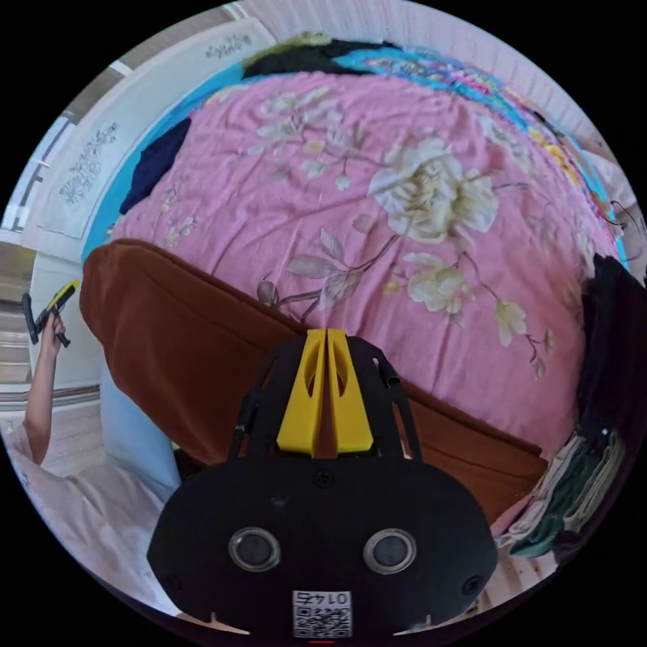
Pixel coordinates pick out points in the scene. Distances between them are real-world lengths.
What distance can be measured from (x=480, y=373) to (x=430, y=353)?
0.061 m

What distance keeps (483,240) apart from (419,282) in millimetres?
100

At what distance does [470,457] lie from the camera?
0.141m

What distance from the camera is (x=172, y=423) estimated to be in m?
0.194

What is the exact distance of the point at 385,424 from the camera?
0.064 metres

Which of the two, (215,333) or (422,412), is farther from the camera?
(215,333)

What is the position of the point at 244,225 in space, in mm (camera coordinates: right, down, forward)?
(-99, -129, 199)

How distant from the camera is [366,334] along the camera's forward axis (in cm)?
17.0

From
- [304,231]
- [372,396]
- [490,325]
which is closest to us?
[372,396]

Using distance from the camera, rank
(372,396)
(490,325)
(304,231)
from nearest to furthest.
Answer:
(372,396) < (490,325) < (304,231)

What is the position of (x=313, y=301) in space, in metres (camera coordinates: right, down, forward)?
(-0.011, -0.029, 0.182)

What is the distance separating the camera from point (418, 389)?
0.510 feet

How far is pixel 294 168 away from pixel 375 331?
0.227m

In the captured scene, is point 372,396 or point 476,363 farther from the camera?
point 476,363

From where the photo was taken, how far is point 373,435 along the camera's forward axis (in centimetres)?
6.1

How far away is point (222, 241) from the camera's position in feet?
0.662

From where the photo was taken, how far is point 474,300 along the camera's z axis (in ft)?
0.486

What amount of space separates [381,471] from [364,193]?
0.783ft

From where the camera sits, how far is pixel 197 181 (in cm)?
21.7

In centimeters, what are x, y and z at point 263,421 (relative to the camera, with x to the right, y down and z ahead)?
(-2.3, 3.4, 6.5)

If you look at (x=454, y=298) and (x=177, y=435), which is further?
(x=177, y=435)

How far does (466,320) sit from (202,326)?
0.910ft

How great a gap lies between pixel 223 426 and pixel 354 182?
0.322 meters
